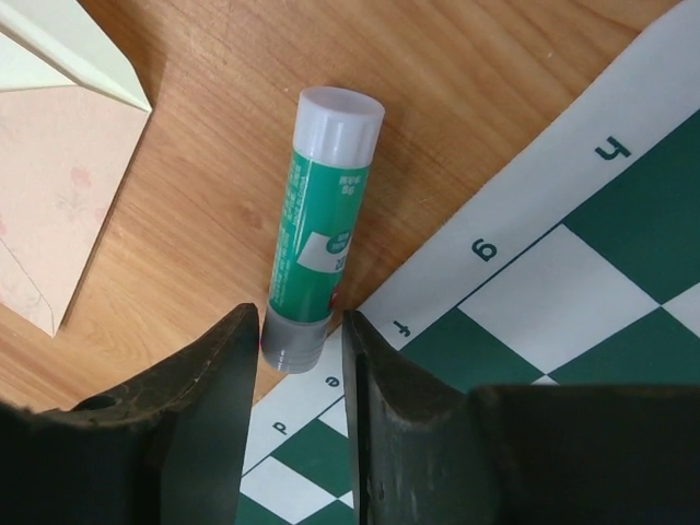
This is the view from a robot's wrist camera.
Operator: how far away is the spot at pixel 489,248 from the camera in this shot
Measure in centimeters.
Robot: 12.9 centimeters
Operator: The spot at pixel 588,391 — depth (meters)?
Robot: 0.035 meters
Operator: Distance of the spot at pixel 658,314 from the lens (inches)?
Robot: 5.1 inches
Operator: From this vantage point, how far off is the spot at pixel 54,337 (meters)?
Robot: 0.186 meters
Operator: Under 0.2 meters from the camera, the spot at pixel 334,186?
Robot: yep
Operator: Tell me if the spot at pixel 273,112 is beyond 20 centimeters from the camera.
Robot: nope
